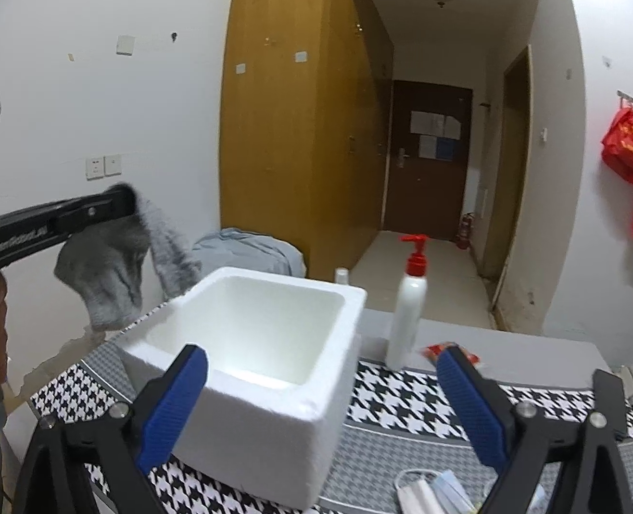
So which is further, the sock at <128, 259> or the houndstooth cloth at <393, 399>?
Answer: Of the sock at <128, 259> and the houndstooth cloth at <393, 399>, the camera is farther from the houndstooth cloth.
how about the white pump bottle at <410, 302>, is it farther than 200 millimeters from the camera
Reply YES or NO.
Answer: YES
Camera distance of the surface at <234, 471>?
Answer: The estimated depth of the surface at <234, 471> from the camera is 199 millimeters.
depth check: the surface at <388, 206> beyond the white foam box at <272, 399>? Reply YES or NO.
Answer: YES
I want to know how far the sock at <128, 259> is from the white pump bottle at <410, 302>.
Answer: The segment joining the sock at <128, 259> and the white pump bottle at <410, 302> has a length of 322 millimeters.
